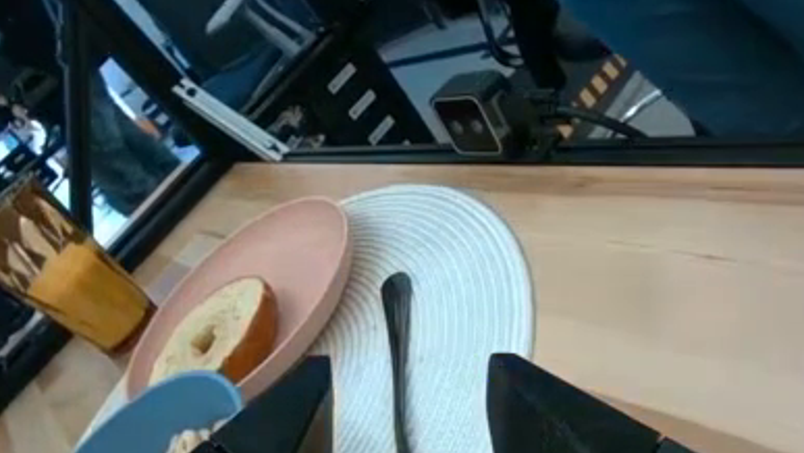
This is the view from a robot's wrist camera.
The horizontal offset in the image from the tool tip to the bowl at <196, 400> is 0.09 m left.
From the lens, the bowl at <196, 400> is about 0.33 m away.
Pointing the TCP at the bowl at <196, 400> means moving it in the image down.
